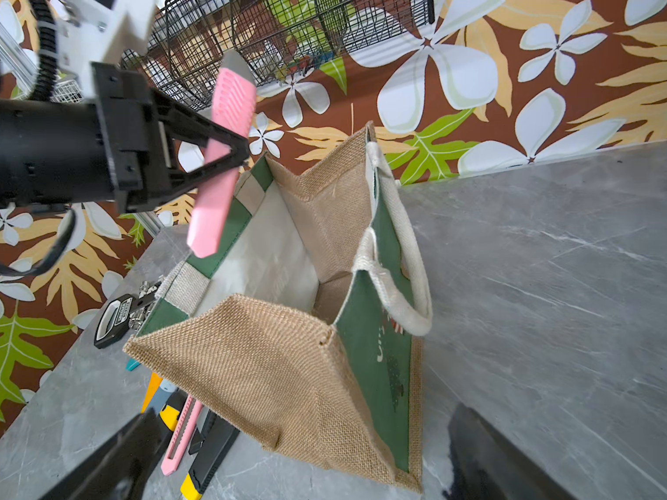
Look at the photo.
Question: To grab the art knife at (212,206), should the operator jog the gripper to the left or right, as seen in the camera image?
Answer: Left

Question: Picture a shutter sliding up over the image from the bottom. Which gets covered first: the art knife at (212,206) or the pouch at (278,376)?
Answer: The pouch

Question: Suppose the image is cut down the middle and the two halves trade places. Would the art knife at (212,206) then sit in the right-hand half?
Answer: Yes

